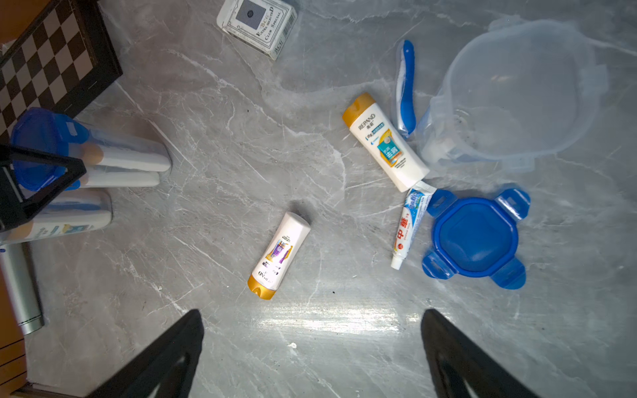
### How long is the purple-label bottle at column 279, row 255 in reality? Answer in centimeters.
It's 12.3 centimeters long.

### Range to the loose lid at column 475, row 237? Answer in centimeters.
Maybe 25.9 centimeters.

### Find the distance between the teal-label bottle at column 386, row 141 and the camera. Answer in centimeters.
The depth is 26.9 centimeters.

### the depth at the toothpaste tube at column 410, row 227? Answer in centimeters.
26.9 centimeters.

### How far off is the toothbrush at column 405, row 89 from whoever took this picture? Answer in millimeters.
Close to 275 millimeters.

